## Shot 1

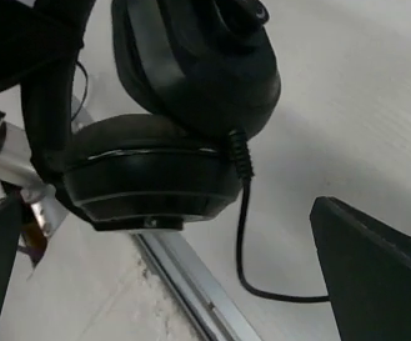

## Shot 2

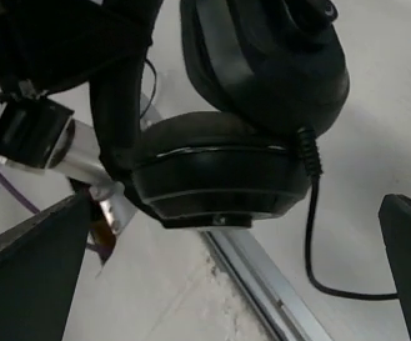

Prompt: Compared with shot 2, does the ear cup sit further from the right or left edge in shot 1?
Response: right

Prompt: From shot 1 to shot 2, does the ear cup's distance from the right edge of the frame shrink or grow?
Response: shrink

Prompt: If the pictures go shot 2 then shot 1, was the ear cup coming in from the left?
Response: no

